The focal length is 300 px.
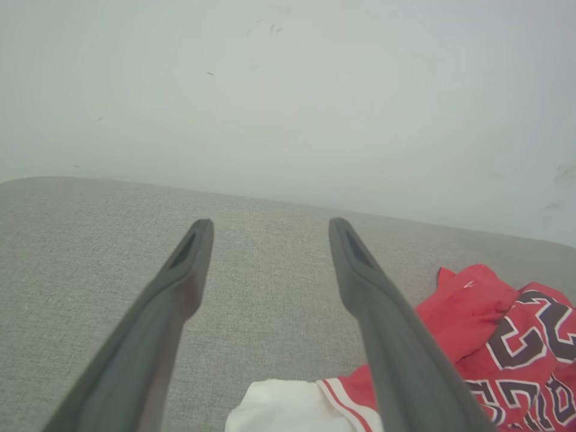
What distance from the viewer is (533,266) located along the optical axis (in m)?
0.460

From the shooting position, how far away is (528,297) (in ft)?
0.910

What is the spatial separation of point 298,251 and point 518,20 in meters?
0.600

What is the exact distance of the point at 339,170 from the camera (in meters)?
0.644

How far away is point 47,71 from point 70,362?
0.561m

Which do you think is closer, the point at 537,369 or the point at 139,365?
the point at 139,365

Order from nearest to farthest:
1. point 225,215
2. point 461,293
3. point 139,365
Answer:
point 139,365 → point 461,293 → point 225,215

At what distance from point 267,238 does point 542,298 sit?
293mm

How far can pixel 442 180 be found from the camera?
67.3 centimetres

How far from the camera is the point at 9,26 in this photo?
0.466m

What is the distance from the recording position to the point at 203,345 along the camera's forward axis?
0.793 feet

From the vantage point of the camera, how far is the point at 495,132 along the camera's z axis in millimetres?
621

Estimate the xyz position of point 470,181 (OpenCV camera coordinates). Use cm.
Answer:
(42.2, -8.0, 67.7)

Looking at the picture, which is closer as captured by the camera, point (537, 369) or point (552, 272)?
point (537, 369)

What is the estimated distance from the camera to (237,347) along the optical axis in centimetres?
24.5

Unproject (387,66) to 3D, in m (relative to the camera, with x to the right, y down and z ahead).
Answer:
(0.187, -0.282, 0.543)

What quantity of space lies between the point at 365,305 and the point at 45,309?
0.287 metres

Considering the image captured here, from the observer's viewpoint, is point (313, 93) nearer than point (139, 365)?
No

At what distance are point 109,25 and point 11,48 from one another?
19.4cm

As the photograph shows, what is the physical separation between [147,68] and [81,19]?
0.130 m

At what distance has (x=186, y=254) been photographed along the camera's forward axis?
87mm

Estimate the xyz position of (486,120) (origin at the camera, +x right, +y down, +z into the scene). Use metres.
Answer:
(0.417, -0.201, 0.606)

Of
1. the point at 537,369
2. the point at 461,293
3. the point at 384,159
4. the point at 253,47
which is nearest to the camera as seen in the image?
the point at 537,369
